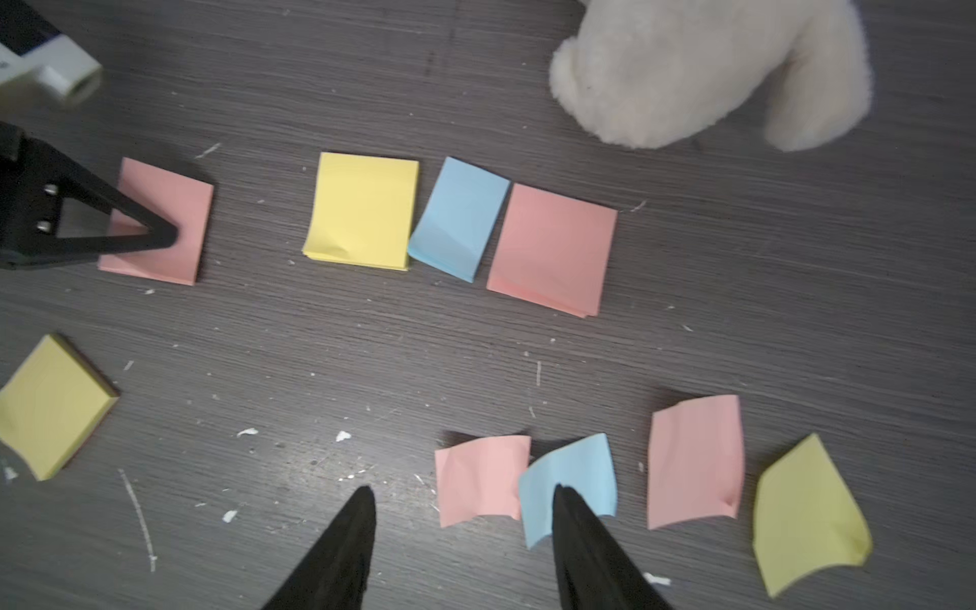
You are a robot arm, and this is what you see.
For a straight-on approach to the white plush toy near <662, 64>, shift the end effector ten centimetres right and eleven centimetres up.
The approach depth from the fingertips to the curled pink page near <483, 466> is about eleven centimetres.
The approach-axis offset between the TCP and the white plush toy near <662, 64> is fifteen centimetres.
